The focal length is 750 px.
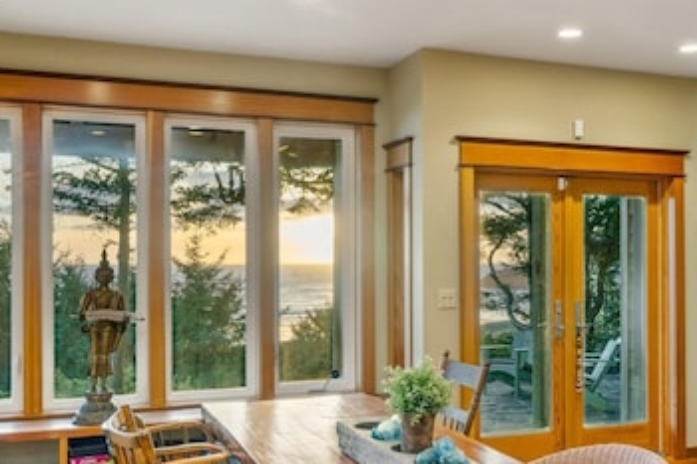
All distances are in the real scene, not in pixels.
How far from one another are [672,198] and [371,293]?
230 centimetres

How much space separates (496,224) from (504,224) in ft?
0.21

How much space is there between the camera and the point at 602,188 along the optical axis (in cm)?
531

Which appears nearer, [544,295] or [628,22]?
[628,22]

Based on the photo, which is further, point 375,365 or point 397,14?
point 375,365

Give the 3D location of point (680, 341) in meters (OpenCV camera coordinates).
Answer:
(2.40, 0.79, 5.26)

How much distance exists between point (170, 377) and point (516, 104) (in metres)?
2.86

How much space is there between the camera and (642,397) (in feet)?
17.6

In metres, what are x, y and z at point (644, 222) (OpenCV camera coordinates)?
(2.18, -0.07, 5.45)

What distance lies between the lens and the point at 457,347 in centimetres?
471

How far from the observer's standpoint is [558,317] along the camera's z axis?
5.11 meters

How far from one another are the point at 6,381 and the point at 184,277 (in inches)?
47.2

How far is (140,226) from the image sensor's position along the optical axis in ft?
15.5

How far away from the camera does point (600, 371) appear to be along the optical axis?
5.27 metres

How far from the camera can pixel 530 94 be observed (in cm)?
503

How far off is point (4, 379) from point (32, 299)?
0.50 meters

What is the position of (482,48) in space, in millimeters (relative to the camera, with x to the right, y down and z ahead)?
(846, -1135, 4784)

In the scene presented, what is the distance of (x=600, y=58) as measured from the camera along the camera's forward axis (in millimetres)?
5009

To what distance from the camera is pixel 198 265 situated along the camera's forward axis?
190 inches

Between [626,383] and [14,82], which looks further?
[626,383]

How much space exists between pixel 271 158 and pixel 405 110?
927 mm
